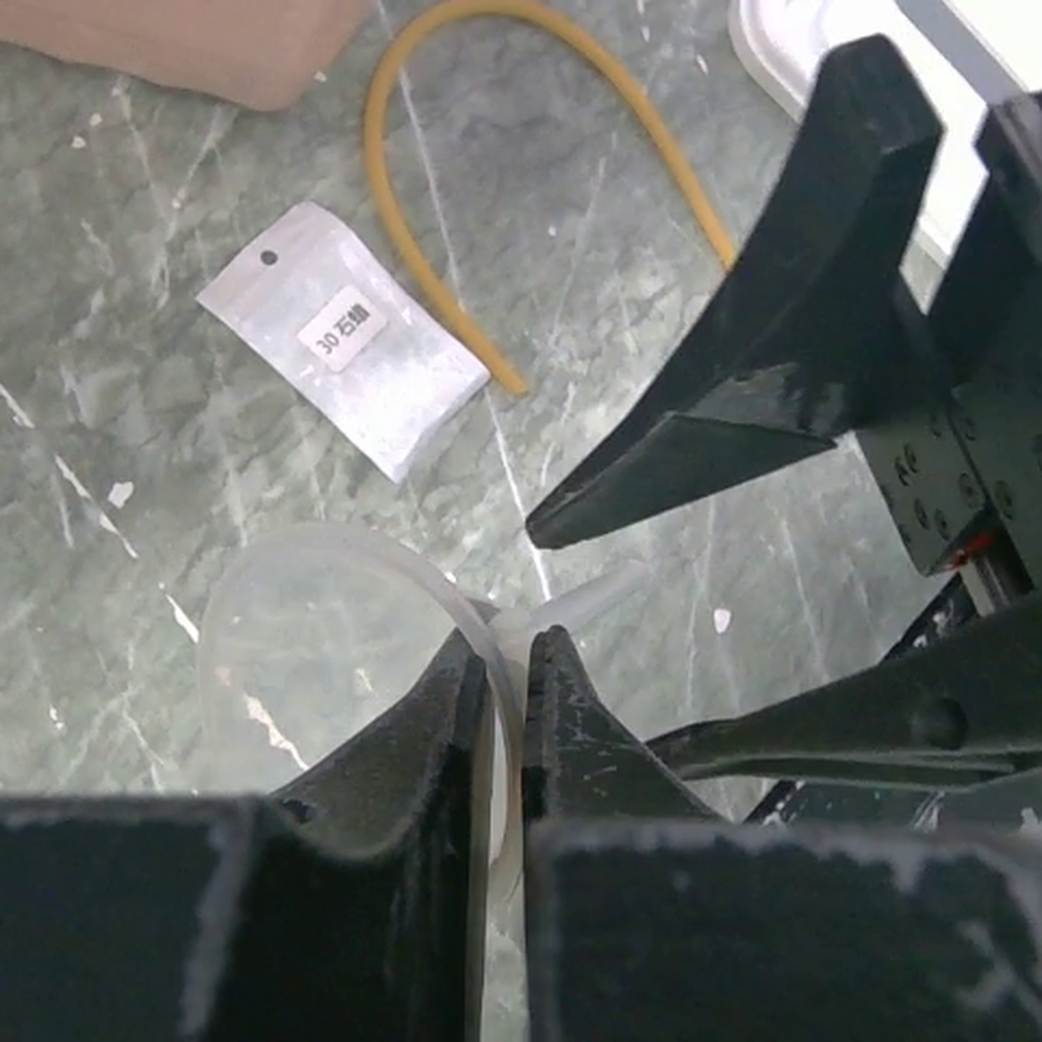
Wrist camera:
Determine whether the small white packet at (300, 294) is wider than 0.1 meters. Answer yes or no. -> No
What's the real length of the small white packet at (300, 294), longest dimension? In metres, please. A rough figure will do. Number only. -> 0.09
